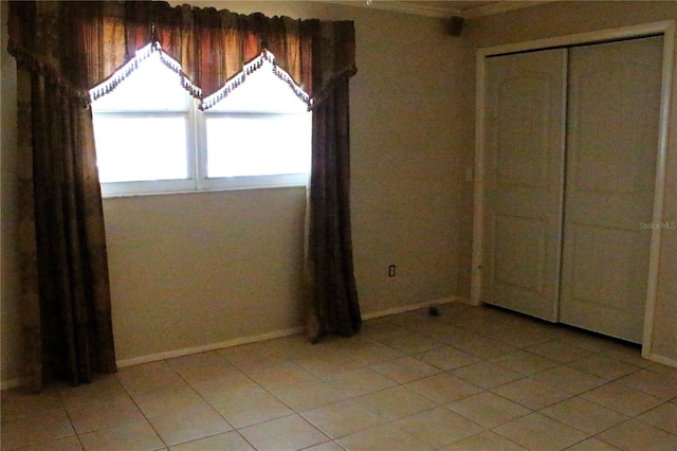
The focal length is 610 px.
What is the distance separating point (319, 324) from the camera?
4.07 m

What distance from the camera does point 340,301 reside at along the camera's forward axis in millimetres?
4125

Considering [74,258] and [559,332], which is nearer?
[74,258]

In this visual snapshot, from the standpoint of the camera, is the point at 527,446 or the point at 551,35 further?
the point at 551,35

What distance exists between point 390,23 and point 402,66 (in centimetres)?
31

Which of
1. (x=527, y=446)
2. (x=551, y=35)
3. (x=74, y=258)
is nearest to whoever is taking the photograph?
(x=527, y=446)

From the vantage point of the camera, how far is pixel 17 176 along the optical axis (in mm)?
3150

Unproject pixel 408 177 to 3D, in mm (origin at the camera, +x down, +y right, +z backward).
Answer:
(-367, 536, -4633)

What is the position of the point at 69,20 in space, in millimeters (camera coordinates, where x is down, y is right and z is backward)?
(-1048, -1379, -3115)

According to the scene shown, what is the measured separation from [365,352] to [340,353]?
0.54 ft

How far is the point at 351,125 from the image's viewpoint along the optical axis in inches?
168

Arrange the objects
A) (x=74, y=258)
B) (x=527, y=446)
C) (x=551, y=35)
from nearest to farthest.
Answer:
(x=527, y=446)
(x=74, y=258)
(x=551, y=35)

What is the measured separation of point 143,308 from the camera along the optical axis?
3.62m

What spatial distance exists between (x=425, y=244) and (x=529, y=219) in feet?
2.66

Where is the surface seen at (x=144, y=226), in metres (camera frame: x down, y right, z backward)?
(0.00, -1.14, -3.56)

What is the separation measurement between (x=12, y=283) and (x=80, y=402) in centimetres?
74

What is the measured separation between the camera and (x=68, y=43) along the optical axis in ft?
10.3

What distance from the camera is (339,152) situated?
405 centimetres

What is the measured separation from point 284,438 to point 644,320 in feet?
7.87

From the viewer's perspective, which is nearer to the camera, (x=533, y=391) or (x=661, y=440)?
(x=661, y=440)

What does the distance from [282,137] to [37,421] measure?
85.3 inches

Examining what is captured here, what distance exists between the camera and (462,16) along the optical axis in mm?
4711

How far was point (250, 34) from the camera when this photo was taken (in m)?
3.63
